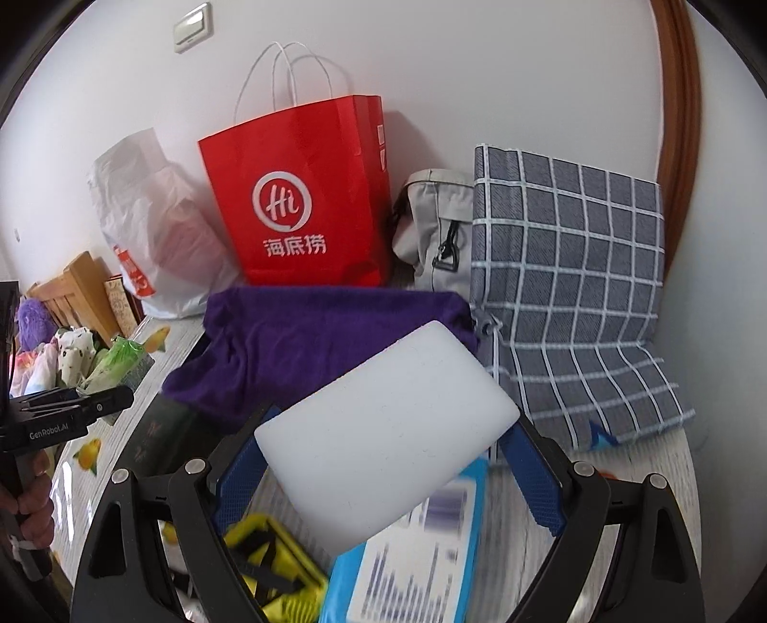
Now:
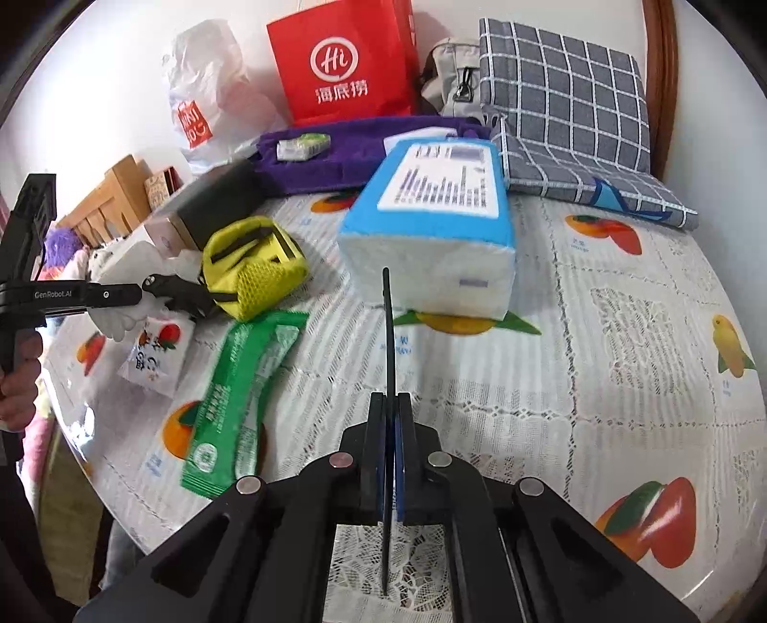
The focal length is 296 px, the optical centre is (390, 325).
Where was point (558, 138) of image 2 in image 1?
[559, 333]
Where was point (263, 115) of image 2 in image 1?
[209, 263]
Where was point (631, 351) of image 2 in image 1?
out of view
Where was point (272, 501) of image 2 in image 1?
on the gripper
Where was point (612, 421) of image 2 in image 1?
out of view
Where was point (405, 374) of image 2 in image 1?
out of view
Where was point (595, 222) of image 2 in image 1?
hidden
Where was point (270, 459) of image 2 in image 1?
out of view
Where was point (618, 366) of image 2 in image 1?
out of view
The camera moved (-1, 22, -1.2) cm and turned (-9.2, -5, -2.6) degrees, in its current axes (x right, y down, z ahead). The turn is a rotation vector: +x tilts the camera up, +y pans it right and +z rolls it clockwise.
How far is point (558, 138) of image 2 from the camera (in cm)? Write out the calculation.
In image 1: (559, 333)
Lens distortion: too large to triangulate
Depth by eye ≈ 28.5 cm
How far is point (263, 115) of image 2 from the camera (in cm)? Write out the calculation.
In image 1: (209, 263)
Lens distortion: too large to triangulate
Depth by eye ≈ 40.8 cm
